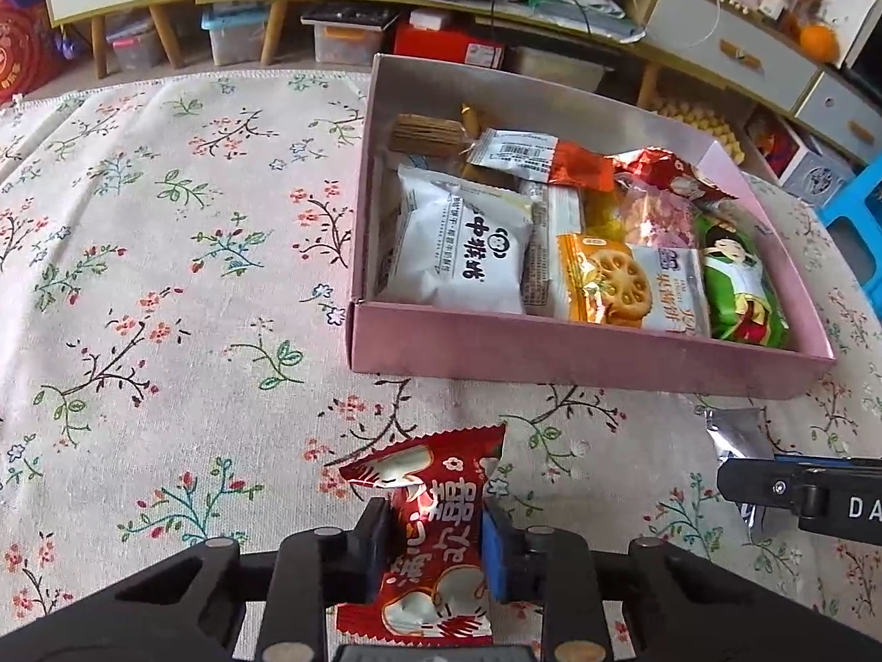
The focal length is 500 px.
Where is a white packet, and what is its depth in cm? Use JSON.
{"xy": [461, 235], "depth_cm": 18.8}
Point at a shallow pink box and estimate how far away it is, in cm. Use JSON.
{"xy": [390, 337], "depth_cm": 17.2}
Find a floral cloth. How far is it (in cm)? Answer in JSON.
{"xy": [132, 382], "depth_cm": 17.5}
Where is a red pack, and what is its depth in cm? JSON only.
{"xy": [435, 593], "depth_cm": 13.7}
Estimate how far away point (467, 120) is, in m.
0.253
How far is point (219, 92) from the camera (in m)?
0.272
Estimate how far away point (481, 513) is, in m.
0.134
